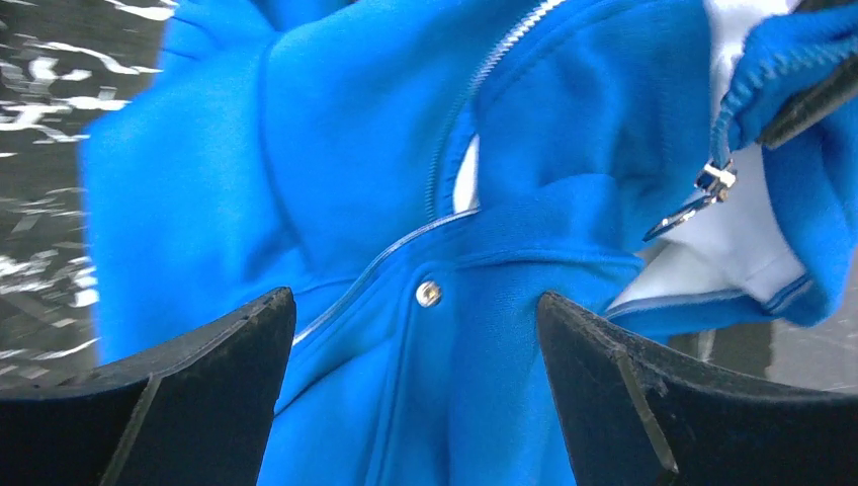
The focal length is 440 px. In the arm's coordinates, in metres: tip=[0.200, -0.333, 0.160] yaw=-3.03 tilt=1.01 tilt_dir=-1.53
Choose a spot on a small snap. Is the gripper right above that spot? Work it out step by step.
Small snap: pixel (427, 291)
Spot straight below the gripper: (396, 301)
Gap right in the picture ≈ 0.017 m
Gap up in the picture ≈ 0.005 m
Picture right, in the arm's axes = (cos(yaw), sin(yaw)) = (cos(-3.03), sin(-3.03)) = (-0.994, -0.111)
Picture up, in the arm's axes = (-sin(yaw), cos(yaw)) = (0.111, -0.994)
Move = gap right * picture right + gap up * picture up = 0.017 * (-0.994, -0.111) + 0.005 * (0.111, -0.994) = (-0.016, -0.007) m
New position = tip + move = (0.200, -0.333) + (-0.016, -0.007) = (0.184, -0.340) m
Length of the move = sqrt((-0.016)^2 + (-0.007)^2) = 0.017 m
Lined up (within 0.02 m)? 0.017 < 0.02, so yes
